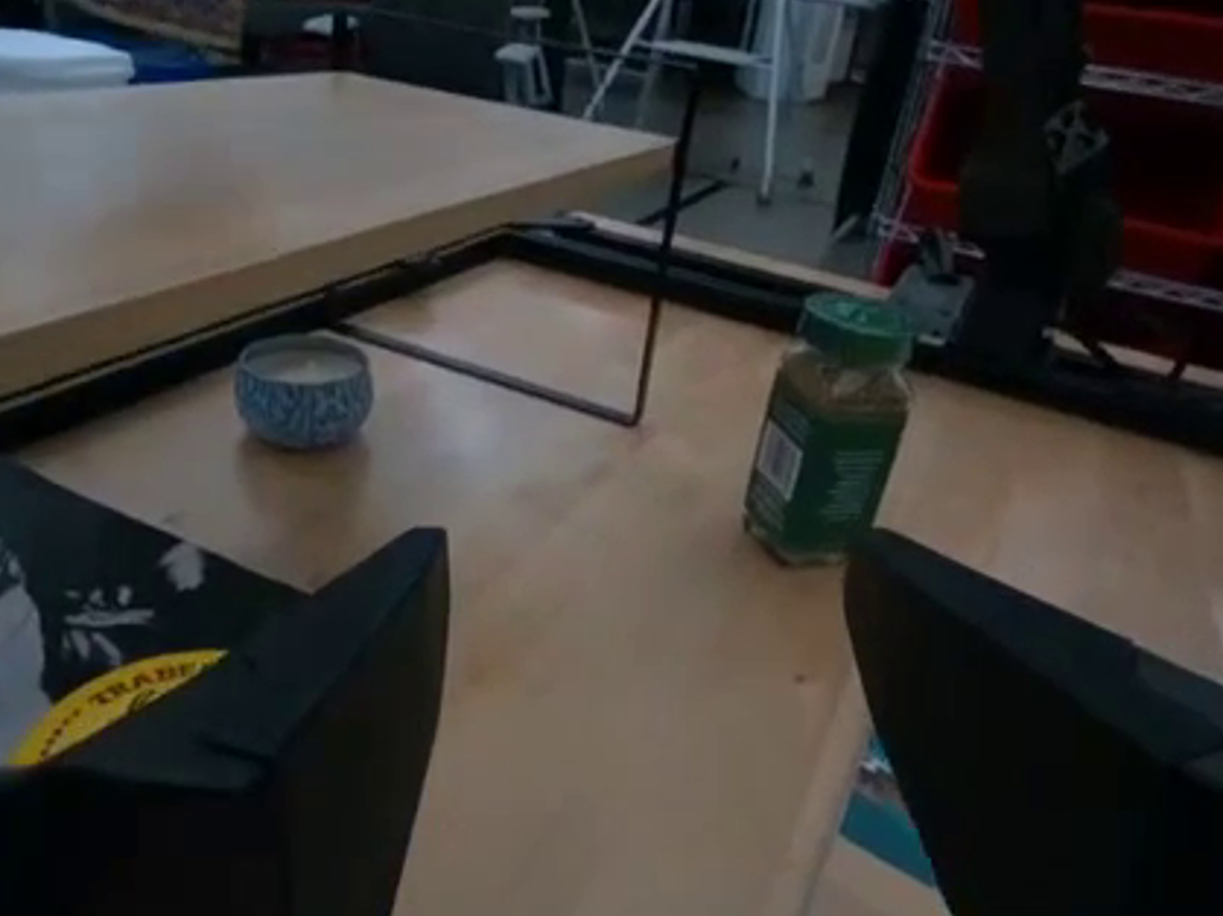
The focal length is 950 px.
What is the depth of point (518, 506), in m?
0.41
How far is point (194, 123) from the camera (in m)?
0.33
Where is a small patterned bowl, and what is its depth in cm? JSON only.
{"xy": [302, 374], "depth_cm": 42.7}
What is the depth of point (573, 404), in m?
0.51
